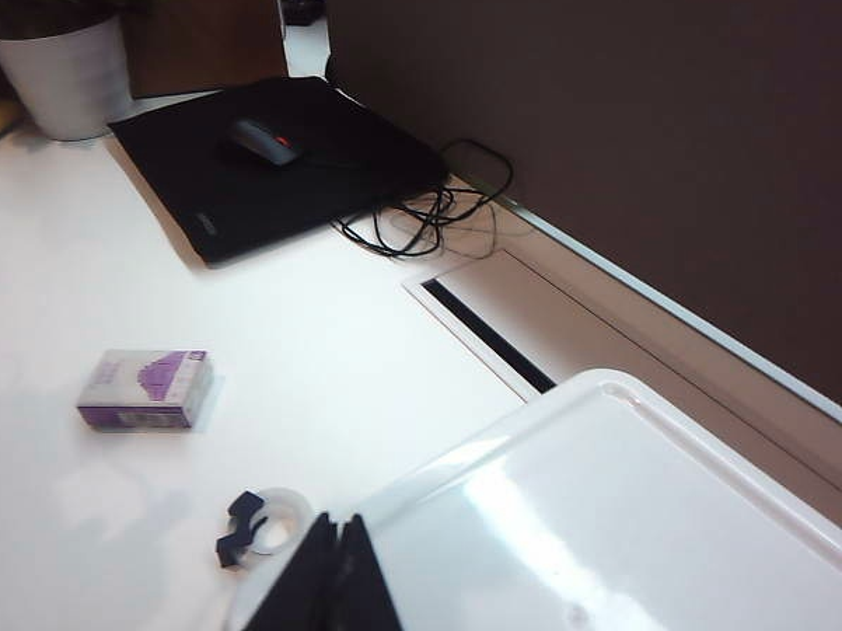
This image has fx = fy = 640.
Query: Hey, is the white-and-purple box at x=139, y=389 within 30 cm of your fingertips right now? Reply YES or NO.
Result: NO
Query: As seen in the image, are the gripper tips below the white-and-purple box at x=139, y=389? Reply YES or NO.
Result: YES
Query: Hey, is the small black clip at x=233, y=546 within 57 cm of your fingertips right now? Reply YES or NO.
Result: YES
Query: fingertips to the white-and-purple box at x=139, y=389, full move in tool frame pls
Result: left: 17.5 cm, then down: 20.2 cm, then forward: 27.0 cm
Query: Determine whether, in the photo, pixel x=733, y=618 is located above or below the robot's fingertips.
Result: below
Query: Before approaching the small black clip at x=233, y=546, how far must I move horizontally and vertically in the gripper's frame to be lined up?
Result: left: 8.7 cm, then down: 22.2 cm
